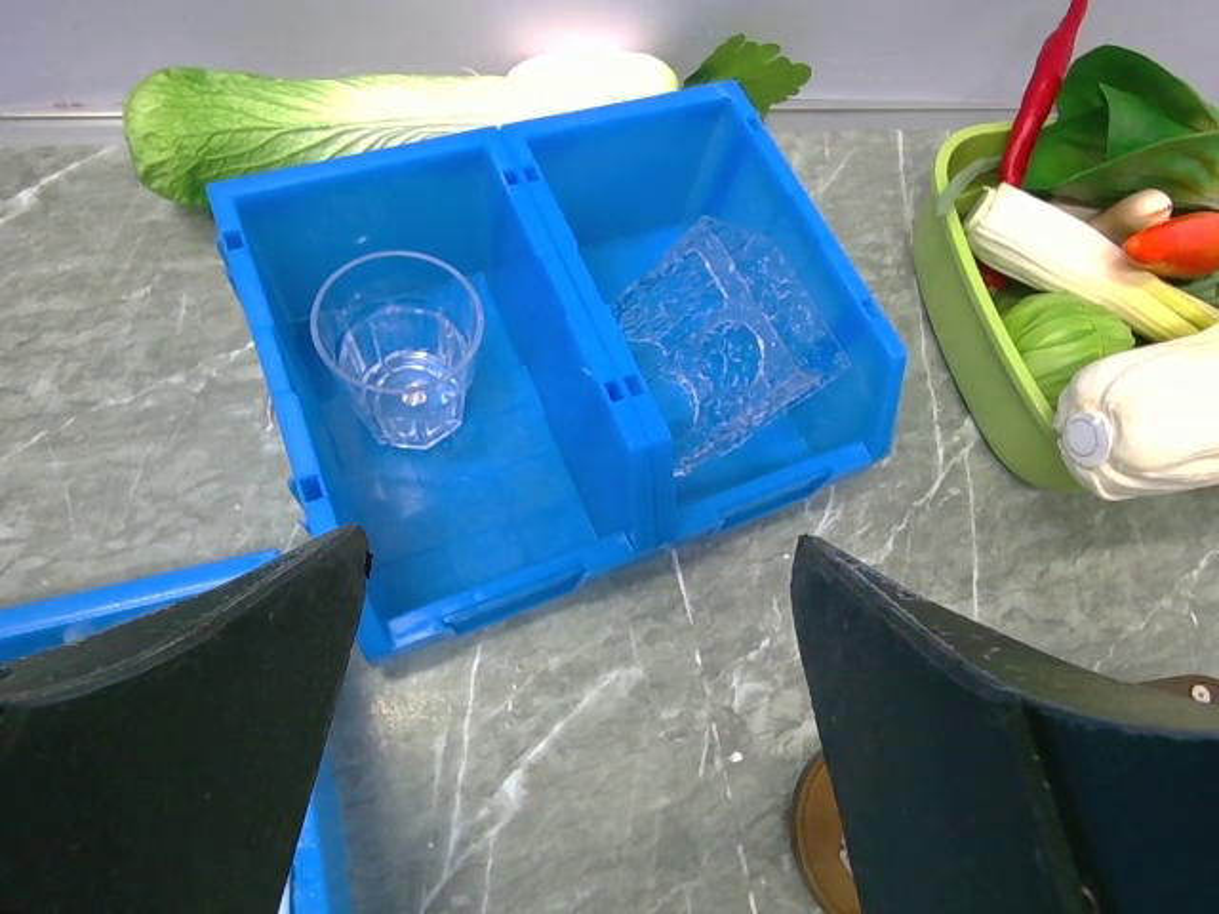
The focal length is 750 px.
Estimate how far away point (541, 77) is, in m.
0.529
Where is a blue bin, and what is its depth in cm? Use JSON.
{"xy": [553, 490], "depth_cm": 44.6}
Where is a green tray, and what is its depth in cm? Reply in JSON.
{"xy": [1014, 417], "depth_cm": 46.4}
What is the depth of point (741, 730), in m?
0.413
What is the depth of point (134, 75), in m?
0.499
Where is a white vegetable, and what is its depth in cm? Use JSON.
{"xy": [1136, 423], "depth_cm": 36.3}
